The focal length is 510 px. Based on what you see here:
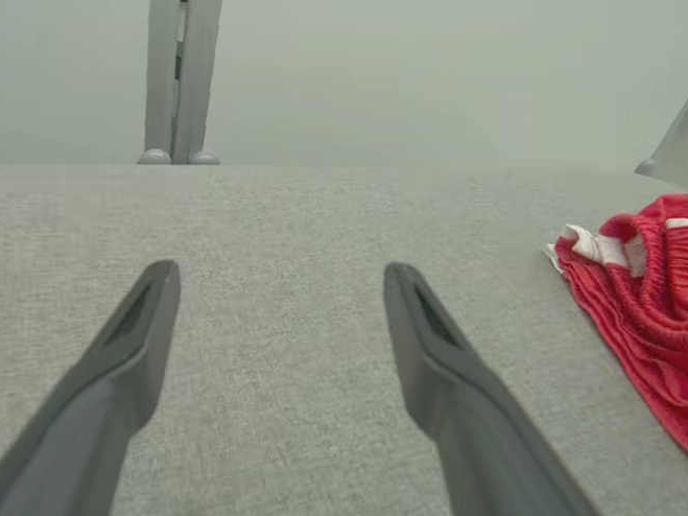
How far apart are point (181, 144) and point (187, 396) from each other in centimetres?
51.4

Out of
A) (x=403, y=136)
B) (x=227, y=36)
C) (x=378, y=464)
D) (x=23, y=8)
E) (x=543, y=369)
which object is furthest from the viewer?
(x=403, y=136)

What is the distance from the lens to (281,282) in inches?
9.64

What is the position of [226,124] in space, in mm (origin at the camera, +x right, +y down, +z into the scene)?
(-151, -172, 639)

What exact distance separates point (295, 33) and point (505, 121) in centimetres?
41.2

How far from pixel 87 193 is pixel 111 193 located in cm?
1.3

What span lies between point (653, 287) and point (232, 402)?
0.710 ft

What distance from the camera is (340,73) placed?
0.672 m

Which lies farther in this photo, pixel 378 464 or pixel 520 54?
pixel 520 54

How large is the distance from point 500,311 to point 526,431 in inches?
8.30

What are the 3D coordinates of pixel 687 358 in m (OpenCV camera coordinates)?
(0.153, 0.045, 0.249)

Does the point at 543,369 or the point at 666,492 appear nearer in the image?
the point at 666,492

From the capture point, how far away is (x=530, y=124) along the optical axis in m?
0.904

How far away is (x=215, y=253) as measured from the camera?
252mm

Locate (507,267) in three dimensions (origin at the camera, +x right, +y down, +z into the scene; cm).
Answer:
(9.5, 0.6, 31.5)

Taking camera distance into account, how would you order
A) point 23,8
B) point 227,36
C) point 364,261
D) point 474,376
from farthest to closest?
point 227,36, point 23,8, point 364,261, point 474,376

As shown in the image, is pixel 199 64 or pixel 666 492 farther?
pixel 199 64

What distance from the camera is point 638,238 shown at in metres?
0.293

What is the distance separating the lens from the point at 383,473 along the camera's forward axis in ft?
0.583

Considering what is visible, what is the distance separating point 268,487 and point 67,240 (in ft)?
0.498

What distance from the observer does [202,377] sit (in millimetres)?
186

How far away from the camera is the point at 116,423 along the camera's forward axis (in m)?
0.070

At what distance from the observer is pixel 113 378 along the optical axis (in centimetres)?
7.1
